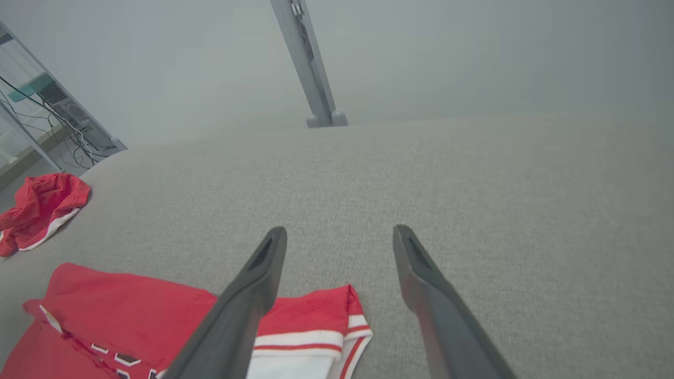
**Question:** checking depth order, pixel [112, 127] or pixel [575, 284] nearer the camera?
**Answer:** Pixel [575, 284]

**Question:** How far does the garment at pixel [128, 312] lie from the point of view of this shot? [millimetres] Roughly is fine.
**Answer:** 252 millimetres

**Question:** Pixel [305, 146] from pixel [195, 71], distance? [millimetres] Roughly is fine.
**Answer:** 549 millimetres

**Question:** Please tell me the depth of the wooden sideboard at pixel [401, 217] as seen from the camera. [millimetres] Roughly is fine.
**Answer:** No wooden sideboard in view, so I can't say.

